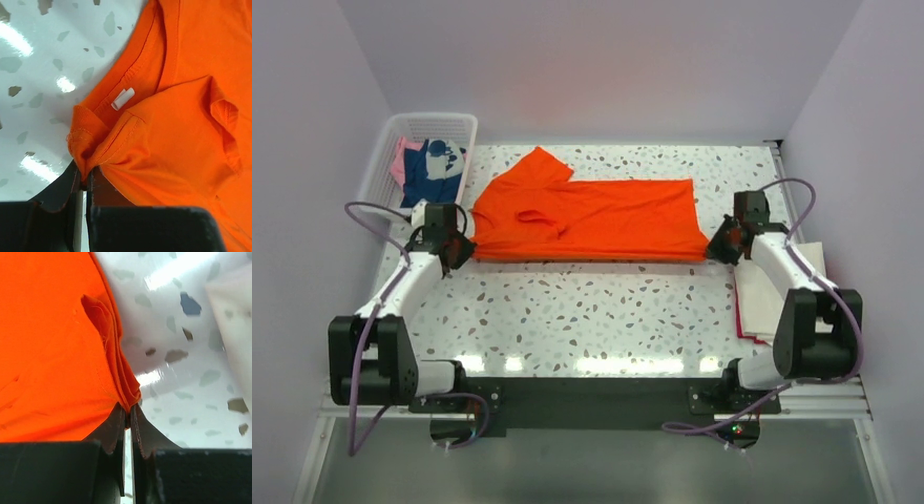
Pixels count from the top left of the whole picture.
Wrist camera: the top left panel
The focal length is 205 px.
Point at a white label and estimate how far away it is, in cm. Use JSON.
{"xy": [122, 98], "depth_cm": 21.2}
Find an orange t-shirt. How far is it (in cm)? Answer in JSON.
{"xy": [178, 131], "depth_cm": 24.8}
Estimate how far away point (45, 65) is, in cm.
19.0
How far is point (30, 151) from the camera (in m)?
0.203
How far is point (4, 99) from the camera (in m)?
0.185
